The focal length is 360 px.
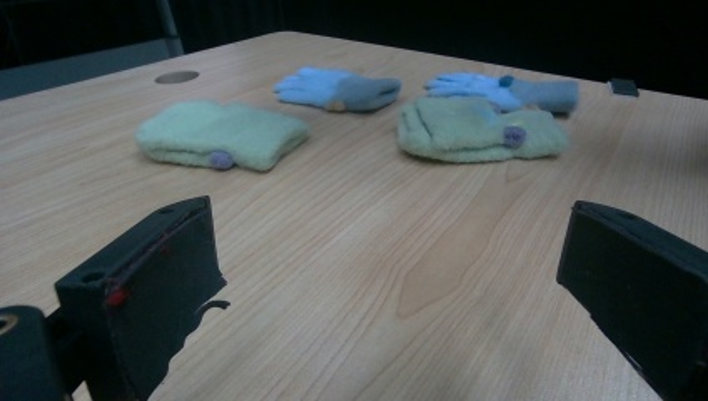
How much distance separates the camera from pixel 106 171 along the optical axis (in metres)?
0.26

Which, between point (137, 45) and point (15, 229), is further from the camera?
point (137, 45)

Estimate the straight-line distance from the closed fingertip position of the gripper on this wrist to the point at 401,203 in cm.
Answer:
10.6

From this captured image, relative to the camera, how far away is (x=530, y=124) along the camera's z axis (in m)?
0.26

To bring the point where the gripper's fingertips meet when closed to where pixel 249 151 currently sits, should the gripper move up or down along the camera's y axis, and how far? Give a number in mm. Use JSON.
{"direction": "up", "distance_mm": 41}

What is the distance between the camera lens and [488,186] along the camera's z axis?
0.753 ft

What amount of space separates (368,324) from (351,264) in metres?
0.04

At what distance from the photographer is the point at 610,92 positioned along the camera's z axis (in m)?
0.36

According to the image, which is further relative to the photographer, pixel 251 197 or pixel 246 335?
pixel 251 197

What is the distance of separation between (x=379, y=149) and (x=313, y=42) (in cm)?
35.1

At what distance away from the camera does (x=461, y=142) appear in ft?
0.80

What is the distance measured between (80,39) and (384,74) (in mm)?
1366

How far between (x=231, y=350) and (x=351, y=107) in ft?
0.77

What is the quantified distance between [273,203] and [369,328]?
0.10 m

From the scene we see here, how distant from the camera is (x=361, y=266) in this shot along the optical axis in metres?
0.18

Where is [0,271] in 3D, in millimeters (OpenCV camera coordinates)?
(-175, 35, 179)

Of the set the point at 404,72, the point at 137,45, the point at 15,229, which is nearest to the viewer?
the point at 15,229

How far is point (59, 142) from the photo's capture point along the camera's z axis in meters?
0.29

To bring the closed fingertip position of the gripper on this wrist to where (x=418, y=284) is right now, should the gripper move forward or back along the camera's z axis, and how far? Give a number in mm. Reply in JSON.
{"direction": "forward", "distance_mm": 53}

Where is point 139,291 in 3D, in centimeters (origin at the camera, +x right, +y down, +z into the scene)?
(-3.7, 1.6, 6.2)

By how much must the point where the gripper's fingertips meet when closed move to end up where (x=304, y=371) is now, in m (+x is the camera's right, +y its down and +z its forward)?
(-0.028, 0.056, 0.021)

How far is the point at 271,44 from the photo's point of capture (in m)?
0.55

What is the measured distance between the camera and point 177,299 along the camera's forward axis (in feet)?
0.24

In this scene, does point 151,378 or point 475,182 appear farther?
point 475,182

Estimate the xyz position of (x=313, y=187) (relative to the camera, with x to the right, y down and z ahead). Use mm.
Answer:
(-26, -8, 232)

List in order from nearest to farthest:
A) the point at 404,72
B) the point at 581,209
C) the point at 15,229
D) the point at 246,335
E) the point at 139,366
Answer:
the point at 139,366 < the point at 581,209 < the point at 246,335 < the point at 15,229 < the point at 404,72

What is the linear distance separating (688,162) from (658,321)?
0.849 feet
